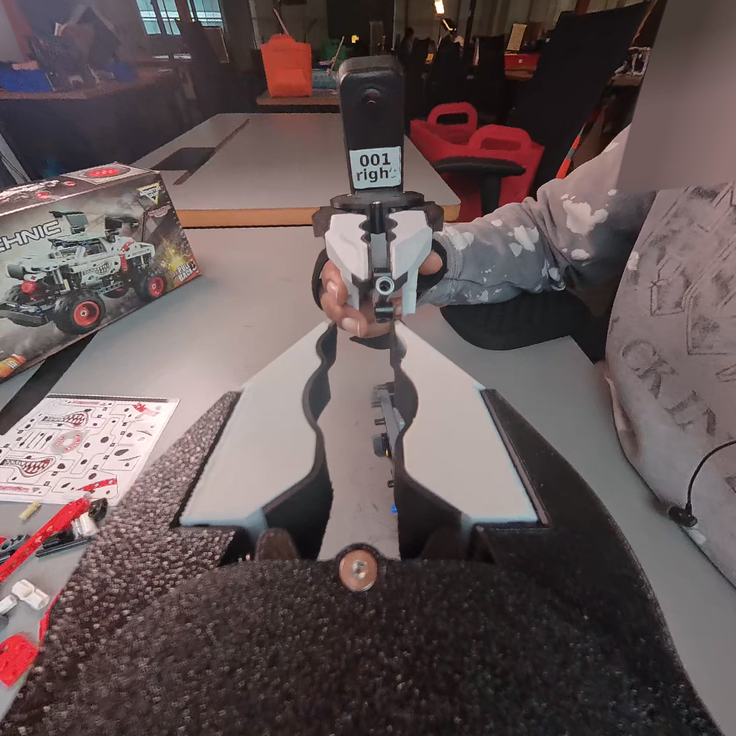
Is the grey table near [242, 332] set back farther from the camera than the sticker sheet near [72, 442]?
=> yes
I'm checking: the point at [351, 82] further than 30 cm from the camera?
=> no
Which object has the greater depth, the point at [147, 525] or the point at [515, 81]?
=> The point at [515, 81] is farther.
Is the distance from the camera to the point at [395, 25] smaller than the distance from the camera to the point at [624, 418]?
=> no
How far does the point at [81, 64] lie from the point of view of this shot?
=> Estimated at 228 cm.
At what distance from the camera does the point at [310, 271] appear?
=> Approximately 51 cm.
